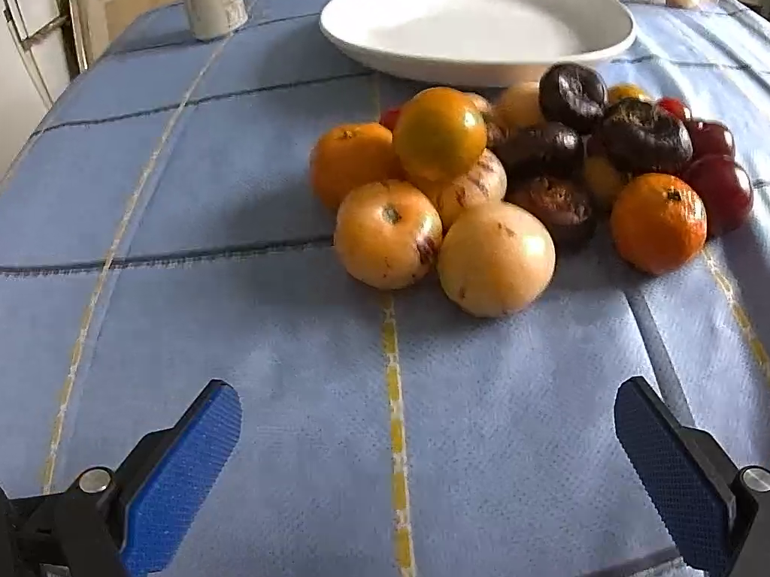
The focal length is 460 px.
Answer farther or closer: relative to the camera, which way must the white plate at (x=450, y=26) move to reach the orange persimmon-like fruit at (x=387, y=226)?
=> closer
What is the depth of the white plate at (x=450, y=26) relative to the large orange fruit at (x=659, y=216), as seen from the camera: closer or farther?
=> farther
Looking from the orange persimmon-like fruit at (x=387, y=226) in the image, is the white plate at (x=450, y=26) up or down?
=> up
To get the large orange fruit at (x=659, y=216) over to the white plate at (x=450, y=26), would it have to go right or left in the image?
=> left
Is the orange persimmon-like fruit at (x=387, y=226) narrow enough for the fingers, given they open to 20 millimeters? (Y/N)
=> N
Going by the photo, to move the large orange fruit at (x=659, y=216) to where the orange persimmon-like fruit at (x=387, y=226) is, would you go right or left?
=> left
